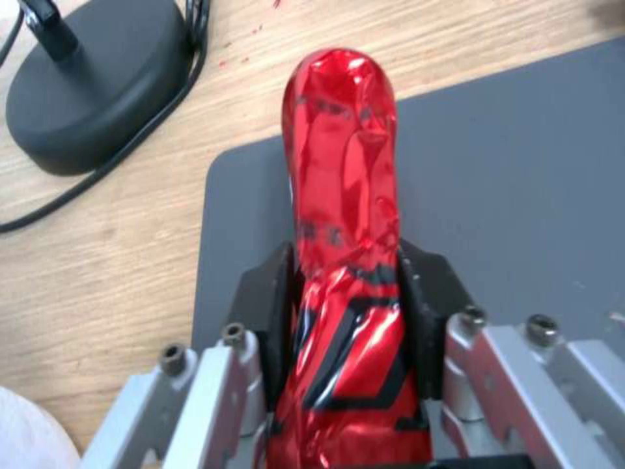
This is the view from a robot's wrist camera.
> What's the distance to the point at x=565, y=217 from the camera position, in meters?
0.156 m.
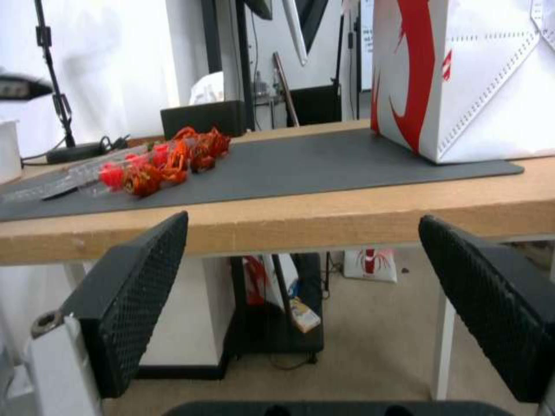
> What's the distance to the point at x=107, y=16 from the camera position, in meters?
0.859 m.
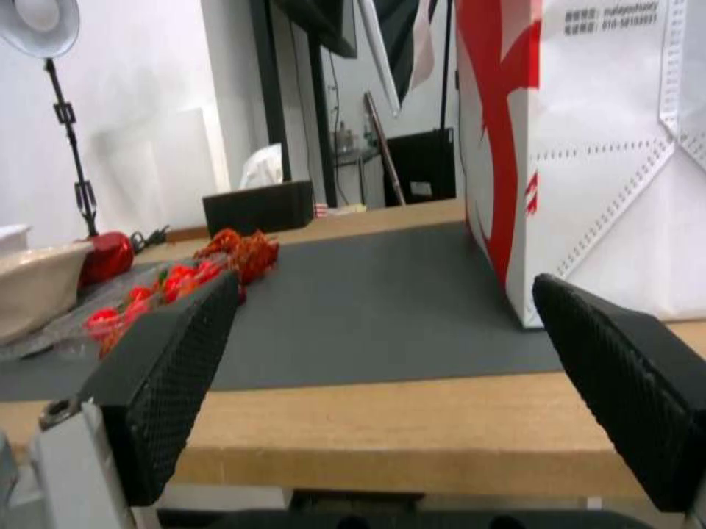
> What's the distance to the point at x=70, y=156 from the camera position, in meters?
0.965 m.
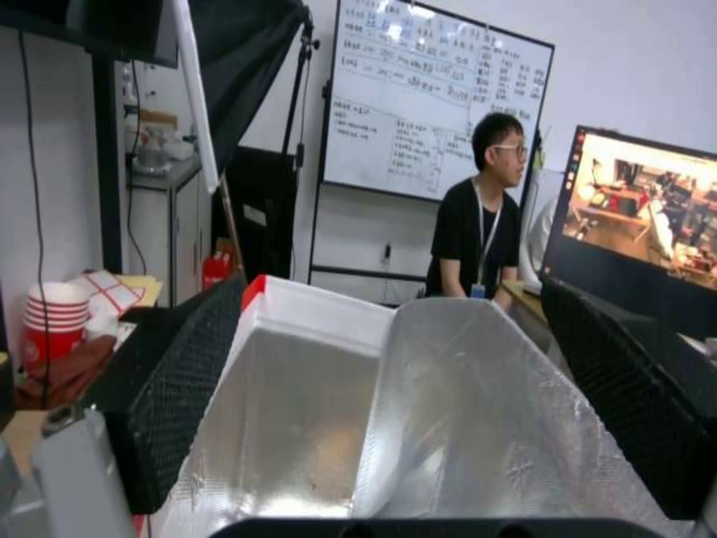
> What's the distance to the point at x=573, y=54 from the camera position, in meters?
2.533 m.
